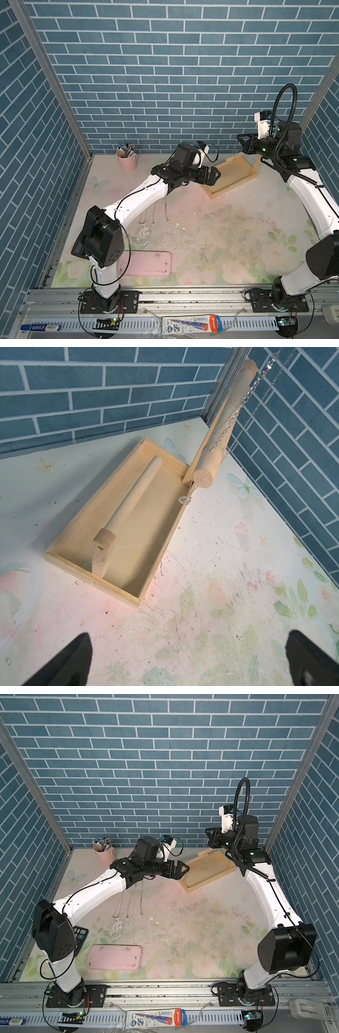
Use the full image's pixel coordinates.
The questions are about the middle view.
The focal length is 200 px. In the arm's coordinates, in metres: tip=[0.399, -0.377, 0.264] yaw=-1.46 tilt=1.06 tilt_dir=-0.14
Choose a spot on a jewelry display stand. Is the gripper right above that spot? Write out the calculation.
Jewelry display stand: pixel (93, 580)
Spot straight below the gripper: (121, 645)
Error right in the image ≈ -0.056 m
Error up in the image ≈ 0.074 m
Image right, in the arm's axes = (cos(yaw), sin(yaw)) = (cos(-1.46), sin(-1.46)) = (0.111, -0.994)
Image up, in the arm's axes = (-sin(yaw), cos(yaw)) = (0.994, 0.111)
Move = error right × image right + error up × image up = -0.056 × (0.111, -0.994) + 0.074 × (0.994, 0.111) = (0.067, 0.064) m
Target = tip + move = (0.399, -0.377) + (0.067, 0.064) = (0.466, -0.313) m
Distance to move = √(0.067² + 0.064²) = 0.093 m
Lined up (within 0.02 m)? 0.093 ≥ 0.02, so no
